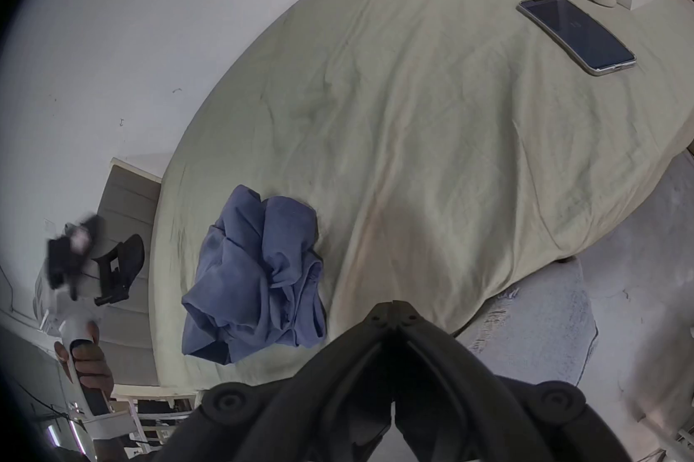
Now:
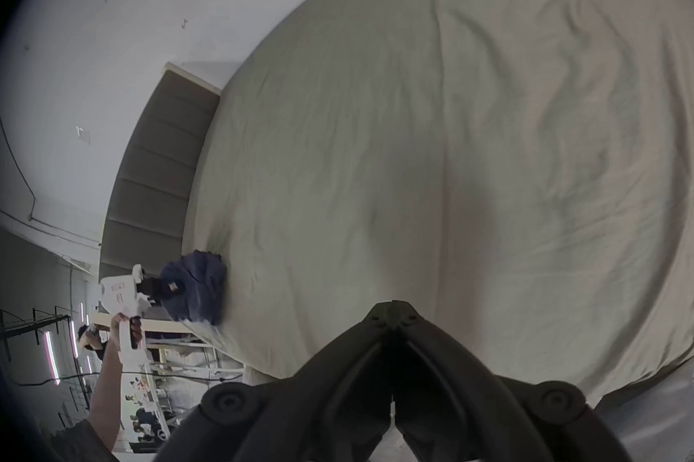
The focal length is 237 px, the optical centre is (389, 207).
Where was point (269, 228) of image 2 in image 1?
[188, 282]
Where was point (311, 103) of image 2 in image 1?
[202, 191]
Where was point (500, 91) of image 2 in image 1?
[269, 162]
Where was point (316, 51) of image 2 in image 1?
[208, 147]
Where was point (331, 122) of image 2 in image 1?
[209, 204]
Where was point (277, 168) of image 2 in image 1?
[189, 241]
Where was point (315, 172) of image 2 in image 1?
[202, 239]
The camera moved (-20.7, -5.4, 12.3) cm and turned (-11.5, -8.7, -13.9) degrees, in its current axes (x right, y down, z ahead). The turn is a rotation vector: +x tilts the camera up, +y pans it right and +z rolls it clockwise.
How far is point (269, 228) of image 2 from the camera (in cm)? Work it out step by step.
Same point in image 1: (188, 282)
Lens distortion: too large to triangulate
Depth by eye ≈ 32.4 cm
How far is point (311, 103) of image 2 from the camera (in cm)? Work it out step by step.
Same point in image 1: (202, 191)
Lens distortion: too large to triangulate
Depth by eye ≈ 35.2 cm
